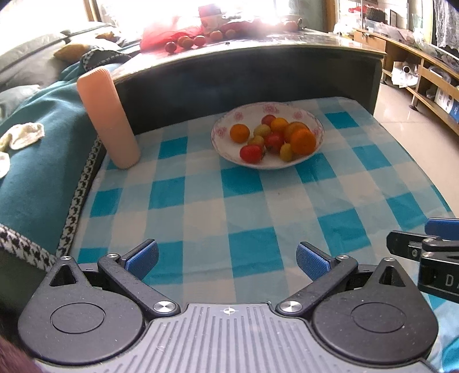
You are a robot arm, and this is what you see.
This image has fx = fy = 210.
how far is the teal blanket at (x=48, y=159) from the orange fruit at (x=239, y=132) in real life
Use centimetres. About 30.8 centimetres.
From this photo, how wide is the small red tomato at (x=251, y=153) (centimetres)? About 3.3 centimetres.
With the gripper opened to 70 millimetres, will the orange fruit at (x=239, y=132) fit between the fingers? Yes.
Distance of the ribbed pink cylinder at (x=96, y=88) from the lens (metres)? About 0.246 metres.
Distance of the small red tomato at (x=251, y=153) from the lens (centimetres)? About 30.2 centimetres.
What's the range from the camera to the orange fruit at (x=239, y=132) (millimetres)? About 338 millimetres.
